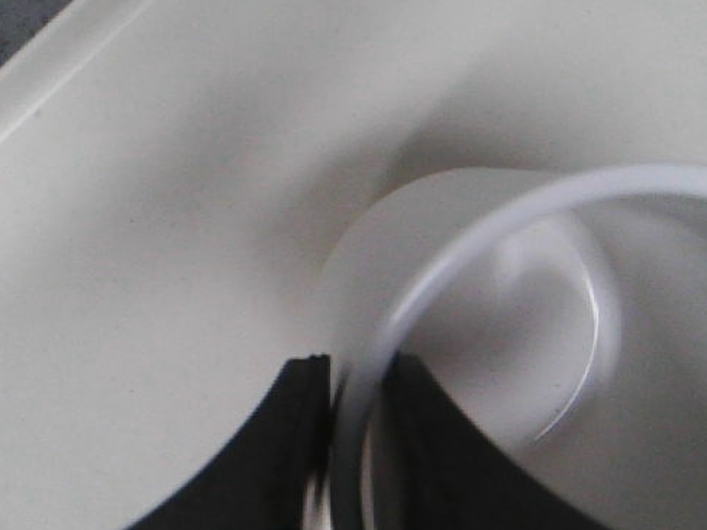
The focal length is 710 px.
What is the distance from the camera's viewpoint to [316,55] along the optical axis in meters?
0.199

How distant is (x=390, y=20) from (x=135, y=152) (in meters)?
0.081

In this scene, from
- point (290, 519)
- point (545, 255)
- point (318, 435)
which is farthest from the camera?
point (545, 255)

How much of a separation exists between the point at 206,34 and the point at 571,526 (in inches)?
6.64

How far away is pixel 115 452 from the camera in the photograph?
20.4cm

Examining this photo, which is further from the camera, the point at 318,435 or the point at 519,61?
the point at 519,61

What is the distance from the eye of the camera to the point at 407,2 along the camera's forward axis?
19.8 cm

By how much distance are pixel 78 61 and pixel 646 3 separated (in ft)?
0.522

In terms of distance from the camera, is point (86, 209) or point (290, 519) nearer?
point (290, 519)

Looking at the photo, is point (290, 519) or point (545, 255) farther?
point (545, 255)

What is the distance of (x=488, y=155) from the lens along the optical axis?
0.654 ft

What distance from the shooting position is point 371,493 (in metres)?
0.108

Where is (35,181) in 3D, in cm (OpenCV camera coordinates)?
(-8.9, -2.4, 20.0)

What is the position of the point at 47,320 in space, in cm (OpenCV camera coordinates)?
(-8.7, 1.6, 20.3)

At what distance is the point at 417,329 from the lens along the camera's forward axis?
0.192 meters

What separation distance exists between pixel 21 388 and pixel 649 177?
178 millimetres

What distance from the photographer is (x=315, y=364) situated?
11.2cm

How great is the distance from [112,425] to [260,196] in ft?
0.253

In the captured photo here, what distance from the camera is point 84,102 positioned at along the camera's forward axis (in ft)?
0.653

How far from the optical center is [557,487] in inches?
7.04

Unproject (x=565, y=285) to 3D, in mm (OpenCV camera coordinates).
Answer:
(56, 5, 188)

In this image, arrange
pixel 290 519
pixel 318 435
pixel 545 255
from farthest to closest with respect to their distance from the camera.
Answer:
1. pixel 545 255
2. pixel 318 435
3. pixel 290 519

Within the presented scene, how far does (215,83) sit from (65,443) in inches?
4.34
